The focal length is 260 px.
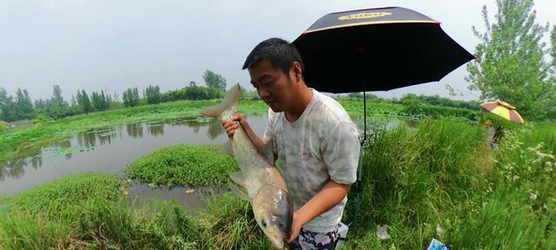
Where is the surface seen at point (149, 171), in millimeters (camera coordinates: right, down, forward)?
(-4250, 1542, 8469)

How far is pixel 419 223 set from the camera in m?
3.14

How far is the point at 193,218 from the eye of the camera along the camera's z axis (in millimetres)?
3609

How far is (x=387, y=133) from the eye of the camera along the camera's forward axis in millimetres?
4004

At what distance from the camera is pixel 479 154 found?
4.27m

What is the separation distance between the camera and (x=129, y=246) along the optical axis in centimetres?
299

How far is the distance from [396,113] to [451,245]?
75.2 feet

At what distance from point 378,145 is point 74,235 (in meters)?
4.07

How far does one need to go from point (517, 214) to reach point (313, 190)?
6.77 feet

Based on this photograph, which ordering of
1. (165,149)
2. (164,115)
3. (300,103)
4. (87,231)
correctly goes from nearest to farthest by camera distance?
(300,103) → (87,231) → (165,149) → (164,115)

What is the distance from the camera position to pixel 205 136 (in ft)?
49.3

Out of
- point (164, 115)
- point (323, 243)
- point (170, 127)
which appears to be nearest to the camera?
point (323, 243)

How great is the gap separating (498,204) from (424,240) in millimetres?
832

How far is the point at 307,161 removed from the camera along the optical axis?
1.58 metres

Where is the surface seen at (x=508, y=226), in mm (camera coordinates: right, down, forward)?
(2038, 902, 2256)

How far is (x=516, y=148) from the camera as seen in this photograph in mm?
3855

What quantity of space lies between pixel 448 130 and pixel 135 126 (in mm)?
21223

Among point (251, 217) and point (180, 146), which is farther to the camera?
point (180, 146)

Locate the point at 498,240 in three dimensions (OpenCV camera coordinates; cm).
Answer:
(193, 101, 223)

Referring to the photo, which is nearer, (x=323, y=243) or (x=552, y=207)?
(x=323, y=243)

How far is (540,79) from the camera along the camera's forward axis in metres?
14.2

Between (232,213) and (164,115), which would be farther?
(164,115)

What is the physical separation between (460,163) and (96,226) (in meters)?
5.01
